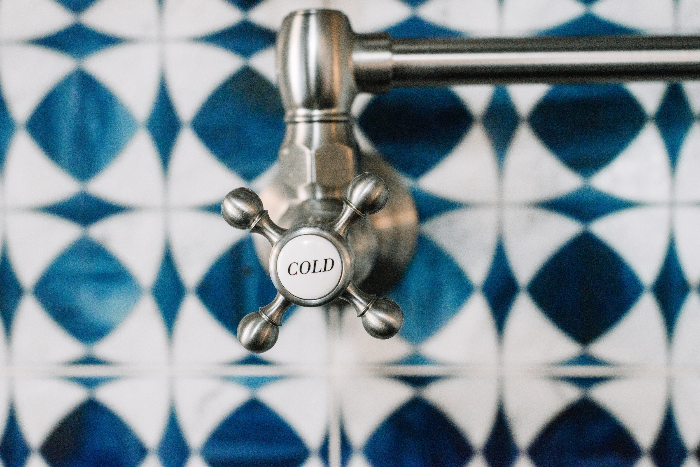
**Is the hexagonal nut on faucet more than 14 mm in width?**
yep

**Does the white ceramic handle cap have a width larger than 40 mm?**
nope

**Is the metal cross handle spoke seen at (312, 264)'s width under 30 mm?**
nope

